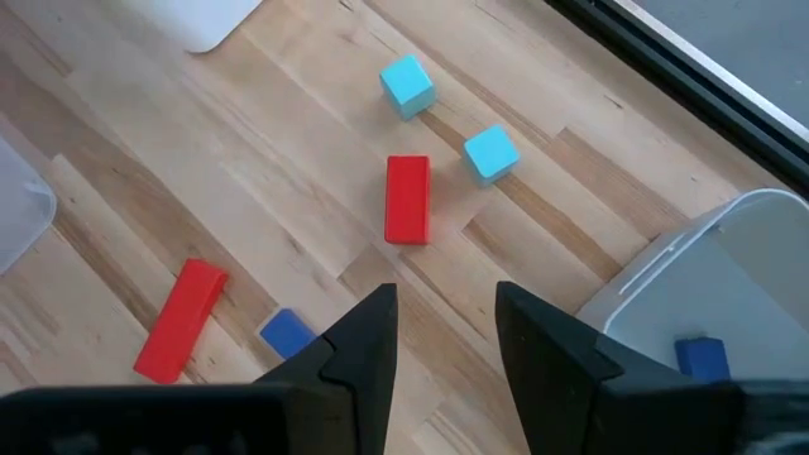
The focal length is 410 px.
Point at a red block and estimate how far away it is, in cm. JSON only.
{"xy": [405, 197], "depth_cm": 28.6}
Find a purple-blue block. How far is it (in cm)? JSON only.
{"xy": [698, 357], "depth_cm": 27.3}
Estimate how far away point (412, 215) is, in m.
0.284
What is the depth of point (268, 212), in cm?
32.4
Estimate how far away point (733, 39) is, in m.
0.307
